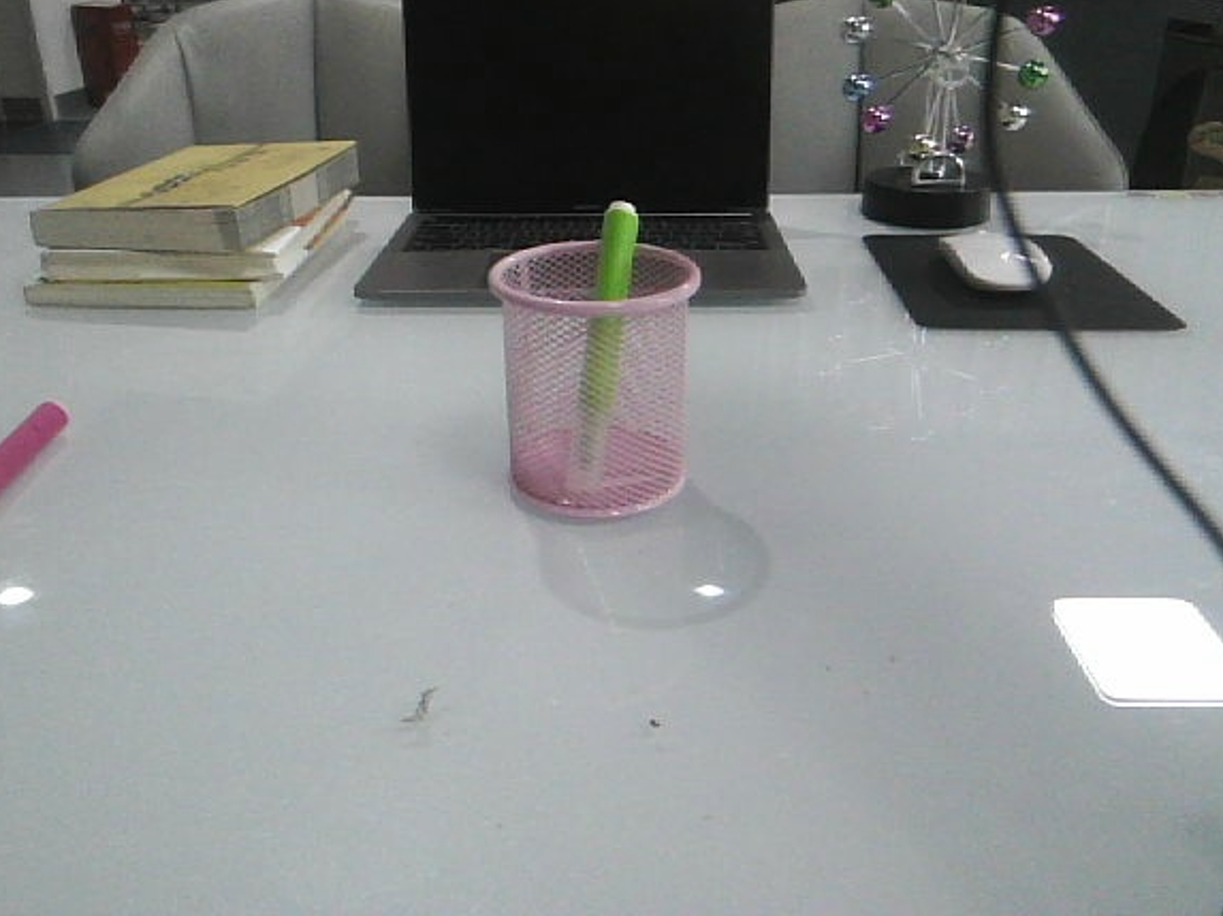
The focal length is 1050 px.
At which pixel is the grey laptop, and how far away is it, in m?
(556, 99), 0.867 m
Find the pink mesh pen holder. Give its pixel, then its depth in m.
(598, 398), 0.429 m
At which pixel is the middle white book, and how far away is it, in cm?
(276, 257), 70.2 cm
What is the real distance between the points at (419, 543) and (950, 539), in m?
0.221
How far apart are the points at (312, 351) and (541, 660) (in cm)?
32.5
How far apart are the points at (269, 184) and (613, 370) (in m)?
0.416
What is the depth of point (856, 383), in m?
0.577
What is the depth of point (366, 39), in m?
1.234
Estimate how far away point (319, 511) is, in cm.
45.8
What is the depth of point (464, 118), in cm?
86.9
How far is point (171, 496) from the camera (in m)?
0.472
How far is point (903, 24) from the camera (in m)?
1.129
